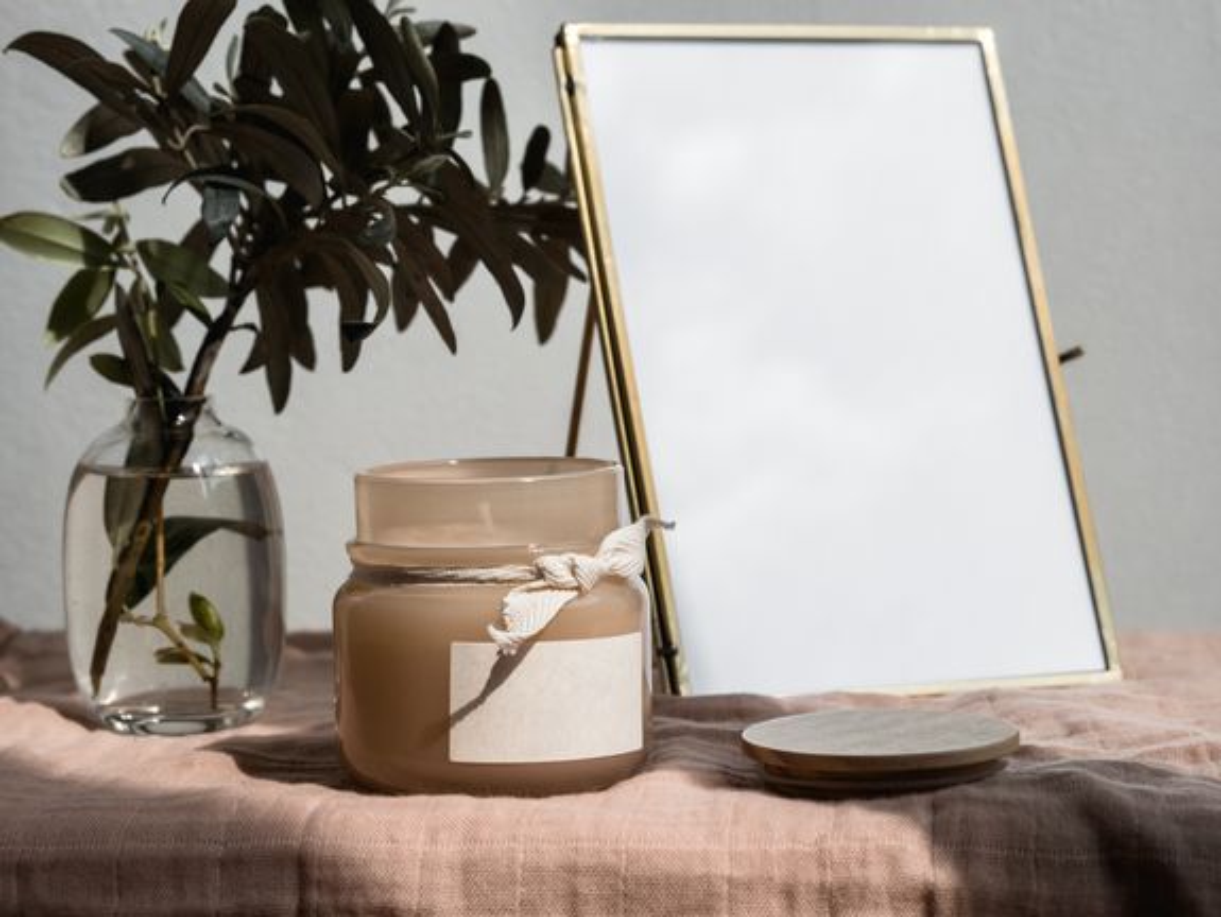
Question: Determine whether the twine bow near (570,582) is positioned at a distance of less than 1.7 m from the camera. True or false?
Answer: true

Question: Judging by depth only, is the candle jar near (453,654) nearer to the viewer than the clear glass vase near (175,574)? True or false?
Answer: true

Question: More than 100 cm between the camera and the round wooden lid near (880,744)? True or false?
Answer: false

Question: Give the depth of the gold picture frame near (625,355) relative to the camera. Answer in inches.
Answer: 37.7 in

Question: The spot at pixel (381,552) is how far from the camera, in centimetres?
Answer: 78.5 cm

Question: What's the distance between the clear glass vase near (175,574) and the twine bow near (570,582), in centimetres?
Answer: 19.2 cm

